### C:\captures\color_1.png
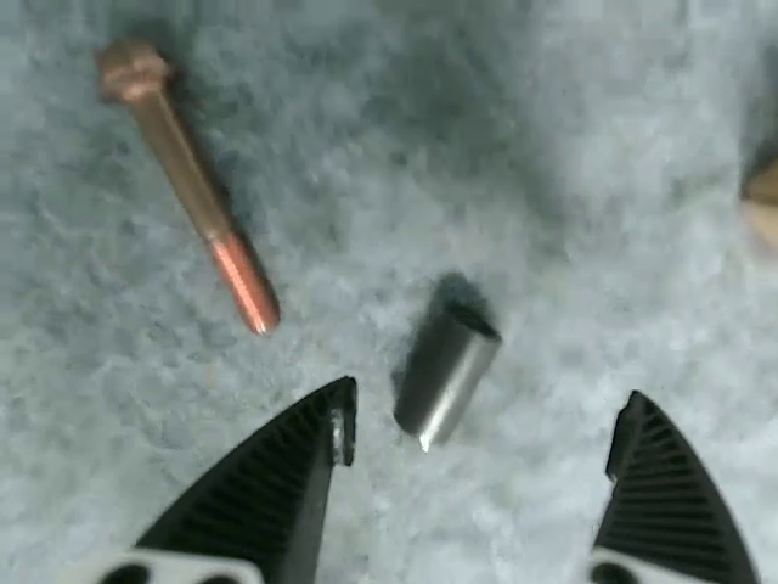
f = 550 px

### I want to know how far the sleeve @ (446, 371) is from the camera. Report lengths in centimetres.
14.3

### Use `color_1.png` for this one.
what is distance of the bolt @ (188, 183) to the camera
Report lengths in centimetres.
13.2

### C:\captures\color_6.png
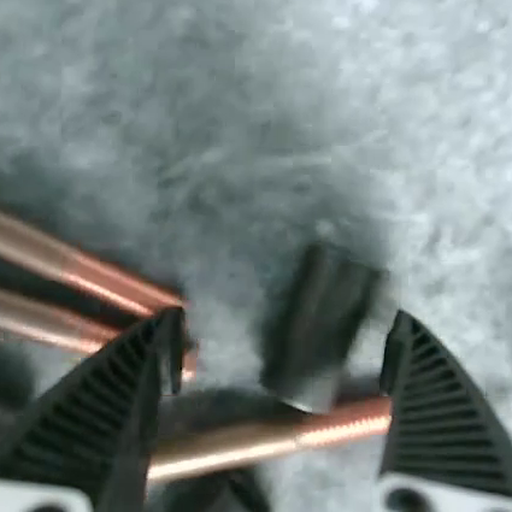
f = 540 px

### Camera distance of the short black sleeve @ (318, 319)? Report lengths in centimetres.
10.8

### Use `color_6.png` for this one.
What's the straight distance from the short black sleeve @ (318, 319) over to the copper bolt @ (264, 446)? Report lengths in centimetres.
3.0

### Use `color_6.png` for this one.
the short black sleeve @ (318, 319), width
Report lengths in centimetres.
1.7

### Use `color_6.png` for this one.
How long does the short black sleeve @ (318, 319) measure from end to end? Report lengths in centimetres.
3.3

